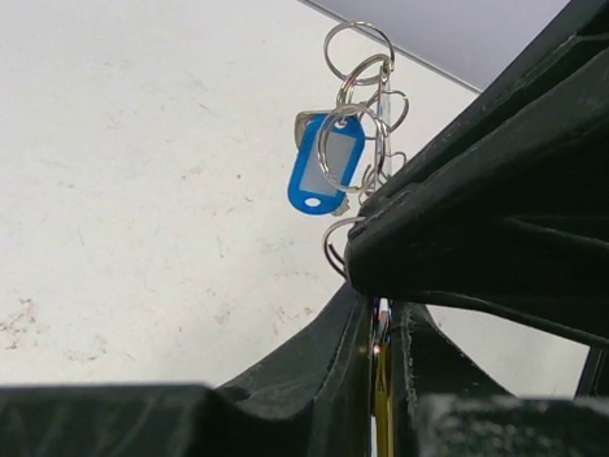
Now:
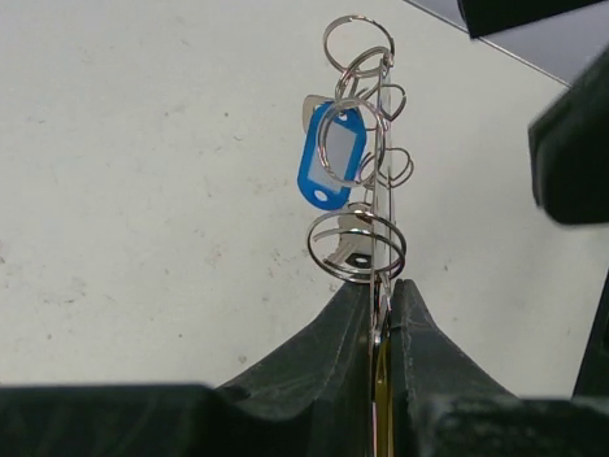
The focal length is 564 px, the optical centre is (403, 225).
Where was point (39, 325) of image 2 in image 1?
[64, 381]
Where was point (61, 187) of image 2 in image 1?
[87, 249]
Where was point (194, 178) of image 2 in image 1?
[207, 239]
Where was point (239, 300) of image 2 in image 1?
[245, 357]
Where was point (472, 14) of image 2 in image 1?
moved
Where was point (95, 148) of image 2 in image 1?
[118, 211]
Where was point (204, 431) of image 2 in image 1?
on the gripper
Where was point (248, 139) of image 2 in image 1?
[258, 200]
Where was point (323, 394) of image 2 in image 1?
on the gripper
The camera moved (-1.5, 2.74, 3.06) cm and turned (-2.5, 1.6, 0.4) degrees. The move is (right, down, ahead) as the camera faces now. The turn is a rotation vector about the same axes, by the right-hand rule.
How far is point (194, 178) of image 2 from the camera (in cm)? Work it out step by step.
Match in image 1: (207, 239)
Lens distortion: small
With the camera's turn undone = (207, 239) rotated by (2.5, -1.6, -0.4) degrees = (189, 216)
Parallax in y = 216 − 178 = 38 px
Pixels from centre = 216 − 225 = -9 px
Depth = (focal length × move down − pixels from centre × move ahead) / parallax = (564 × 2.74 − (-9) × 3.06) / 38 = (1545.36 − (-27.54)) / 38 = 1572.9 / 38 = 41.4 cm
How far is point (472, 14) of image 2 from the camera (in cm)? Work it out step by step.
Match in image 1: it moved, so can't triangulate
Depth by eye ≈ 13.1 cm
